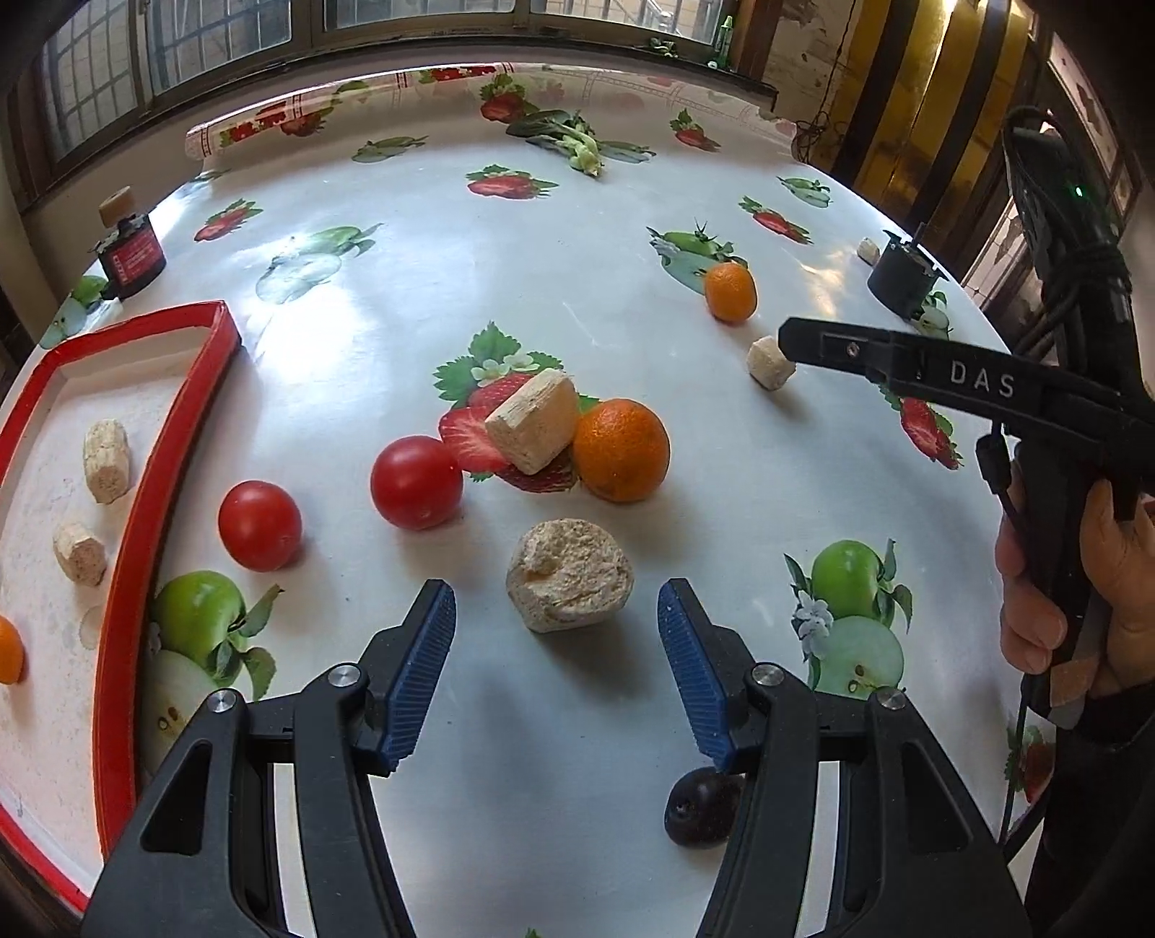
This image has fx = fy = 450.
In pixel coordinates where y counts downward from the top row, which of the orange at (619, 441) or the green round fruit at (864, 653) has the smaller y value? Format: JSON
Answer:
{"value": "the orange"}
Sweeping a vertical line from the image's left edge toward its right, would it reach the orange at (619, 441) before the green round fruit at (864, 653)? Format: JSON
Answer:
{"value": "yes"}
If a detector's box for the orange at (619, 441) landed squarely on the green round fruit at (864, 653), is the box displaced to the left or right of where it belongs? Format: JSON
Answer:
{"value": "right"}
